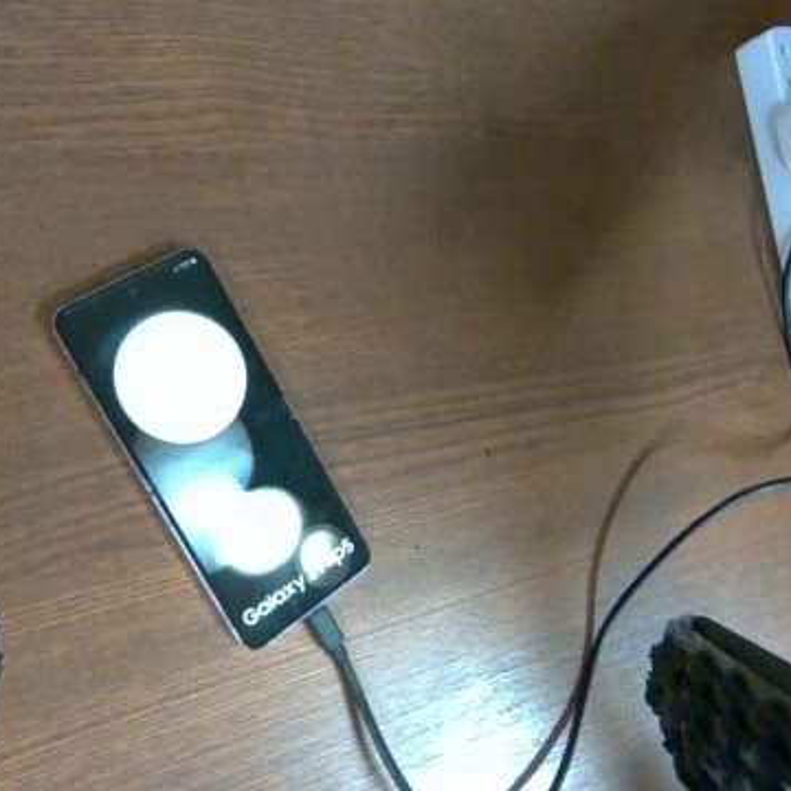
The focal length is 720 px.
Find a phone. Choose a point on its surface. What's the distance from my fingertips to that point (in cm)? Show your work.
Where the fingertips would meet: at (332, 649), depth ≈ 9.5 cm
Phone: at (159, 343), depth ≈ 30.1 cm
Ahead = object depth - fingertip depth = 30.1 - 9.5 = 20.6 cm
Right of the fingertips ≈ -7.5 cm
Down from the fingertips ≈ -5.6 cm
Distance = sqrt(ahead^2 + right^2 + down^2) = sqrt(20.6^2 + (-7.5)^2 + (-5.6)^2) = 22.6 cm
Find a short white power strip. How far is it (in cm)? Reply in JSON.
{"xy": [781, 58], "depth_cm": 47.3}
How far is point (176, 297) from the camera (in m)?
0.31
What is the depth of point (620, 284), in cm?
42.6
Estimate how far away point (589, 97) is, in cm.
43.4
